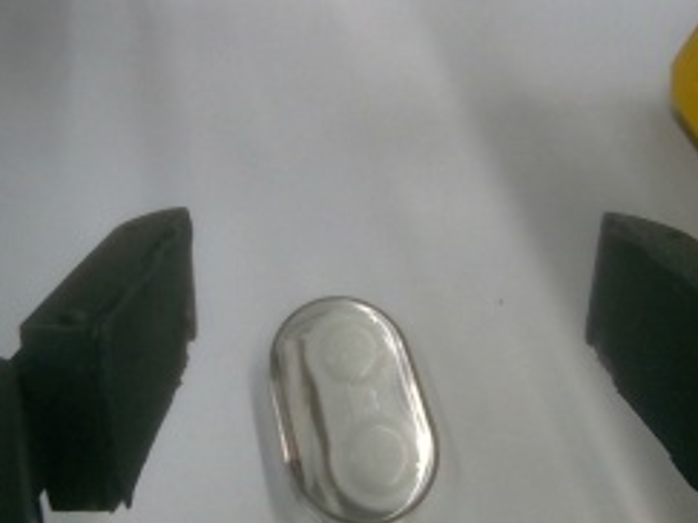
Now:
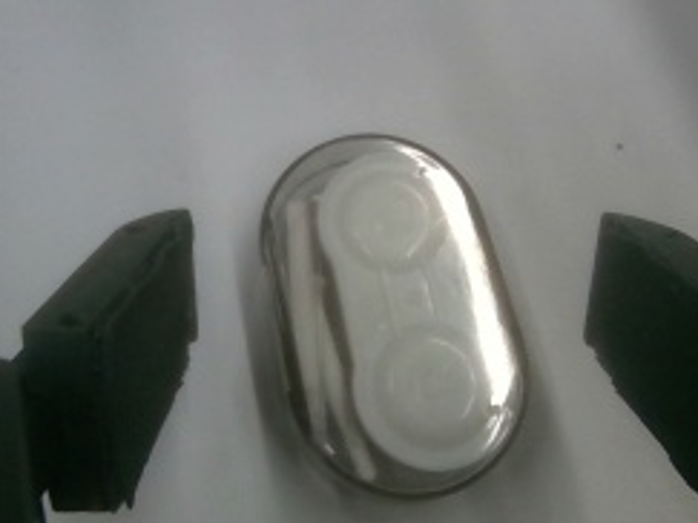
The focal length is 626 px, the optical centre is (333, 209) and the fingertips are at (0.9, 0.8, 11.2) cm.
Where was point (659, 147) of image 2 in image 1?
[527, 301]
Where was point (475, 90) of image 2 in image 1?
[406, 266]
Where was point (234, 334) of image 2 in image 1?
[248, 431]
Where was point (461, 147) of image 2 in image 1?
[397, 305]
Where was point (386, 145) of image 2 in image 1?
[348, 303]
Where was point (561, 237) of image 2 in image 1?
[463, 361]
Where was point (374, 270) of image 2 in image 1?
[342, 383]
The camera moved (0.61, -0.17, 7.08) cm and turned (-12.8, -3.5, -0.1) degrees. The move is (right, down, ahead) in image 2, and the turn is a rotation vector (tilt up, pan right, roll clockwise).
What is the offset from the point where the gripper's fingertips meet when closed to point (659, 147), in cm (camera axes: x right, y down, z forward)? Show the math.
Same point in image 1: (527, 301)
Lens distortion: small
Without the rotation = (527, 301) rotated by (12.8, 3.5, 0.1) degrees = (568, 161)
Disparity in x = 568 - 659 = -91 px
Pixels from centre = 568 - 333 = 235 px
Depth = (focal length · move right - pixels from centre · move ahead) / disparity = (626 · 0.61 - 235 · 7.08) / (-91) = (381.86 - 1663.8) / (-91) = -1281.94 / (-91) = 14.1 cm
Right of the camera = (x - centre x) · depth / focal length = (659 - 333) · 14.1 / 626 = 7.3 cm
Down from the camera = (y - centre y) · depth / focal length = (147 - 209) · 14.1 / 626 = -1.4 cm
Offset = (right, down, depth) - fingertips = (7.3, -1.4, 14.1) - (0.9, 0.8, 11.2) = (6.4, -2.2, 2.9) cm
Between the fingers? no
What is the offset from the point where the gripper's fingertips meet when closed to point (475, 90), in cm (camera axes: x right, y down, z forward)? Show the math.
Same point in image 1: (406, 266)
Lens distortion: small
Without the rotation = (406, 266) rotated by (12.8, 3.5, 0.1) degrees = (446, 126)
Disparity in y = 126 - 90 = 36 px
Pixels from centre = 126 - 209 = -83 px
Depth = (focal length · move down - pixels from centre · move ahead) / disparity = (626 · (-0.17) - (-83) · 7.08) / 36 = (-106.42 - (-587.64)) / 36 = 481.22 / 36 = 13.4 cm
Right of the camera = (x - centre x) · depth / focal length = (475 - 333) · 13.4 / 626 = 3.0 cm
Down from the camera = (y - centre y) · depth / focal length = (90 - 209) · 13.4 / 626 = -2.5 cm
Offset = (right, down, depth) - fingertips = (3.0, -2.5, 13.4) - (0.9, 0.8, 11.2) = (2.1, -3.3, 2.2) cm
Between the fingers? no
